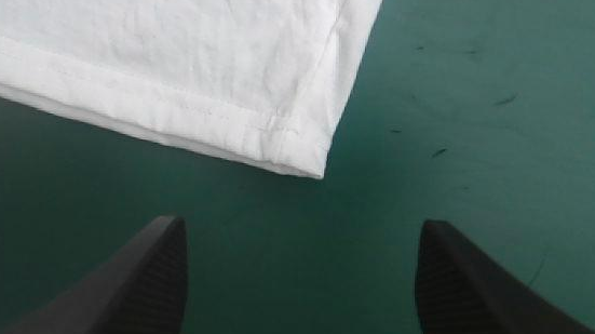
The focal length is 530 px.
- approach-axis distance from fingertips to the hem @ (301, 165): 7.6 centimetres
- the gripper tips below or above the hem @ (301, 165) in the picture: below
